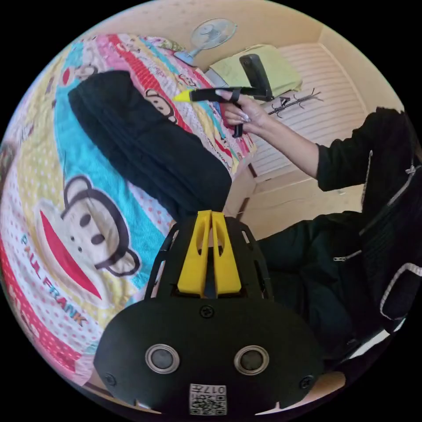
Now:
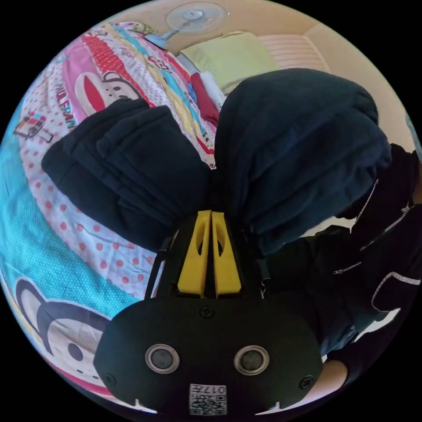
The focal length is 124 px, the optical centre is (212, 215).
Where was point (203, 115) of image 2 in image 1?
[226, 124]
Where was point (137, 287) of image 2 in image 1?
[147, 204]
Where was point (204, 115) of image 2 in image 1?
[227, 124]
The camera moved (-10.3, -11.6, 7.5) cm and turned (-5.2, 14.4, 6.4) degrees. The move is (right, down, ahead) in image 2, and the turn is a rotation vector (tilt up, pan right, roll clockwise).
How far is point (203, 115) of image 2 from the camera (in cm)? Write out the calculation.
In image 1: (226, 124)
Lens distortion: too large to triangulate
Depth by eye ≈ 56.8 cm
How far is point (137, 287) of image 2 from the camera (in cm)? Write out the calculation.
In image 1: (147, 204)
Lens distortion: too large to triangulate
Depth by eye ≈ 12.4 cm
